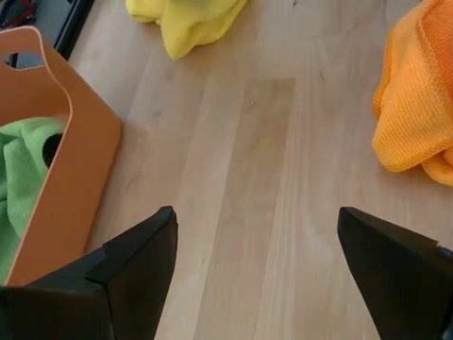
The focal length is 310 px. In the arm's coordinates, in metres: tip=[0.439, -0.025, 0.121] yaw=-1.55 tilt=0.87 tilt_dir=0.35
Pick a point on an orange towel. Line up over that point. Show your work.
Orange towel: pixel (452, 93)
Spot straight below the gripper: (308, 274)
Error right in the picture ~ 0.096 m
Error up in the picture ~ 0.080 m
Picture right, in the arm's axes = (cos(yaw), sin(yaw)) = (cos(-1.55), sin(-1.55)) = (0.021, -1.000)
Picture up, in the arm's axes = (-sin(yaw), cos(yaw)) = (1.000, 0.021)
Move = error right * picture right + error up * picture up = 0.096 * (0.021, -1.000) + 0.080 * (1.000, 0.021) = (0.082, -0.094) m
Goal = tip + move = (0.439, -0.025) + (0.082, -0.094) = (0.521, -0.119) m
Length of the move = sqrt(0.082**2 + (-0.094)**2) = 0.125 m
Already lined up (within 0.02 m)? 0.125 >= 0.02, so no
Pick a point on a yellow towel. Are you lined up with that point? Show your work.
Yellow towel: pixel (194, 22)
Spot straight below the gripper: (308, 274)
Error right in the picture ~ -0.074 m
Error up in the picture ~ 0.230 m
Picture right, in the arm's axes = (cos(yaw), sin(yaw)) = (cos(-1.55), sin(-1.55)) = (0.021, -1.000)
Picture up, in the arm's axes = (-sin(yaw), cos(yaw)) = (1.000, 0.021)
Move = error right * picture right + error up * picture up = -0.074 * (0.021, -1.000) + 0.230 * (1.000, 0.021) = (0.228, 0.079) m
Goal = tip + move = (0.439, -0.025) + (0.228, 0.079) = (0.667, 0.054) m
Length of the move = sqrt(0.228**2 + 0.079**2) = 0.241 m
Lined up (within 0.02 m)? 0.241 >= 0.02, so no
